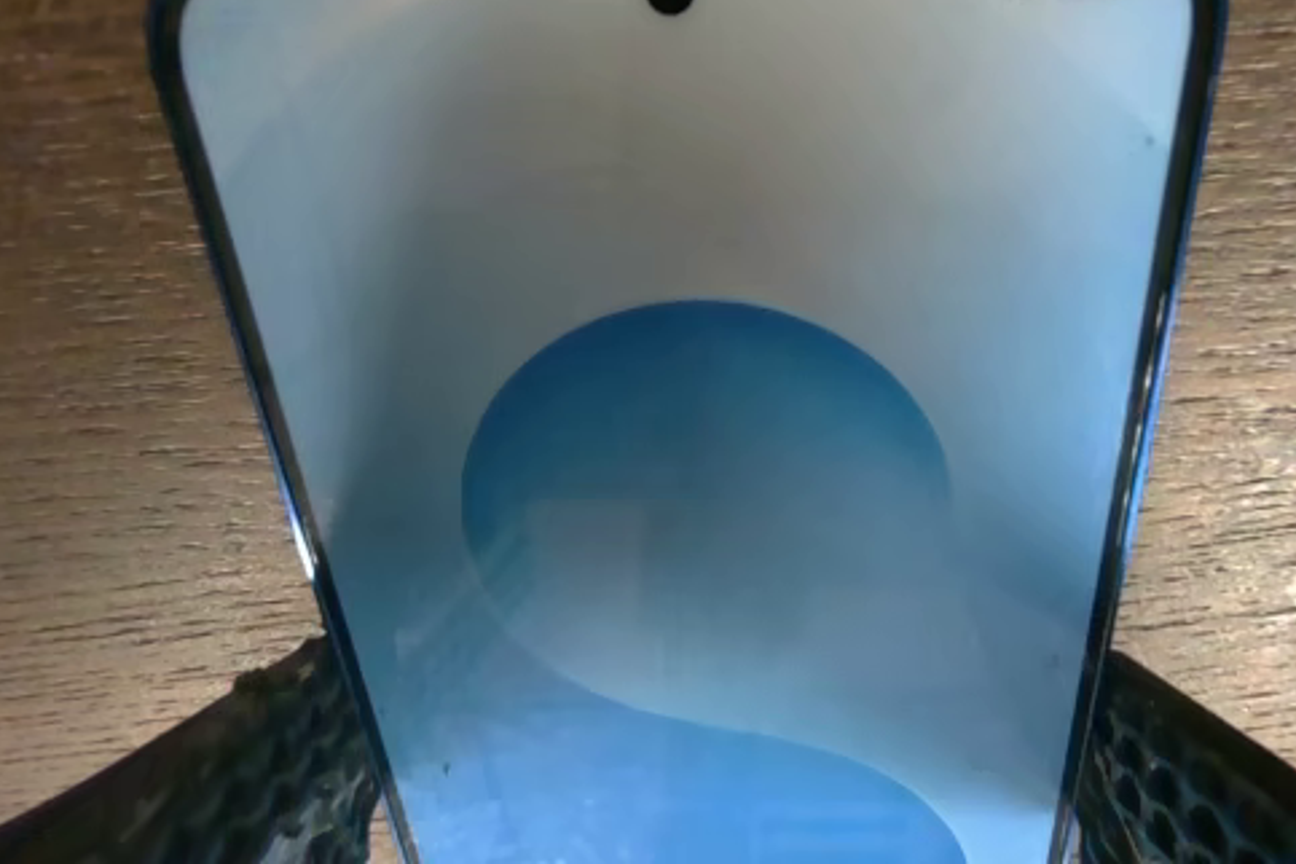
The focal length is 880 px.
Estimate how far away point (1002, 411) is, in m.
0.068
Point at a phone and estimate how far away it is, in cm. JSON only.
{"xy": [696, 189], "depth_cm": 6.1}
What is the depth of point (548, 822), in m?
0.090
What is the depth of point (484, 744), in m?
0.085
